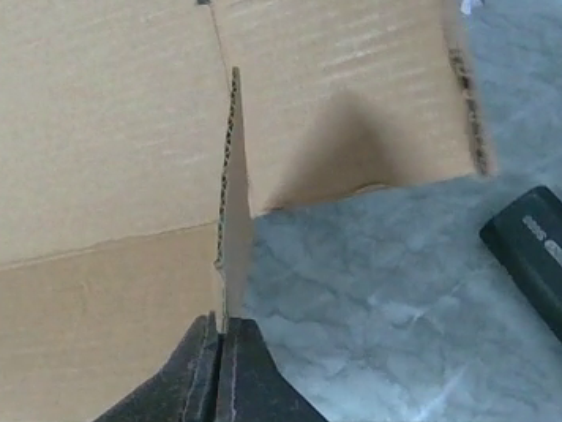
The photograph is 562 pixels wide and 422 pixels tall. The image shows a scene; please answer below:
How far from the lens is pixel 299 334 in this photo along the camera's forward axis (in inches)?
8.70

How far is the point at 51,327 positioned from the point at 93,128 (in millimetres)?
64

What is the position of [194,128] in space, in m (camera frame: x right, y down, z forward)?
(-0.026, -0.024, 0.207)

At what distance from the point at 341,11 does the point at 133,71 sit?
0.069 m

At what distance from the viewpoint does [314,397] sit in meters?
0.215

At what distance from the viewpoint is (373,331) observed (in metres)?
0.215

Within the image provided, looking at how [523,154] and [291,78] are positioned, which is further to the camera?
[523,154]

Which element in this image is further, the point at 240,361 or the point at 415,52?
the point at 415,52

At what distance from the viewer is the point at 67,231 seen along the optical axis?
22.5 cm

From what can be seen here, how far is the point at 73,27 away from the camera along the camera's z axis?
219 mm

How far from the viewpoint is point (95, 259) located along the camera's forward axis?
218 mm

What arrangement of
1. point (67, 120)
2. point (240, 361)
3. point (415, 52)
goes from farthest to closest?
1. point (67, 120)
2. point (415, 52)
3. point (240, 361)

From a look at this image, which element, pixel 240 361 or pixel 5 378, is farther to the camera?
pixel 5 378

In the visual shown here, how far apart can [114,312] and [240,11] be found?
9.3cm

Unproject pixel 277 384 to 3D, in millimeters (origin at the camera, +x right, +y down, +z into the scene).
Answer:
(-1, 26, 101)

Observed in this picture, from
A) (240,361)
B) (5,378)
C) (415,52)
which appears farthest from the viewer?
(5,378)

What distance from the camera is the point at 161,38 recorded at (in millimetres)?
209

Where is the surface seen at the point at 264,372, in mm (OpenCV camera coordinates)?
(-3, 25, 107)

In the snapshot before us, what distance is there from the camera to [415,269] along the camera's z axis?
21.6cm

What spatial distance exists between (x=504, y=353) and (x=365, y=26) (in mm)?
103

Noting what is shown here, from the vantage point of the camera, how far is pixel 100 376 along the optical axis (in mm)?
185
